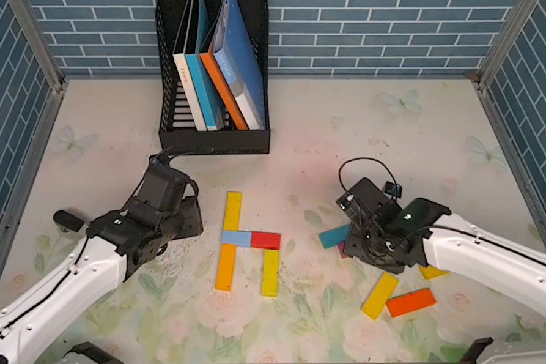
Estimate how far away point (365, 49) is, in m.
1.203
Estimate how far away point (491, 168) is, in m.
1.065
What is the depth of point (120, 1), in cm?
108.6
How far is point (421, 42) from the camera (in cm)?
118.4
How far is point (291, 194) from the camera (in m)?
1.007
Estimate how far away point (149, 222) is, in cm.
63.8
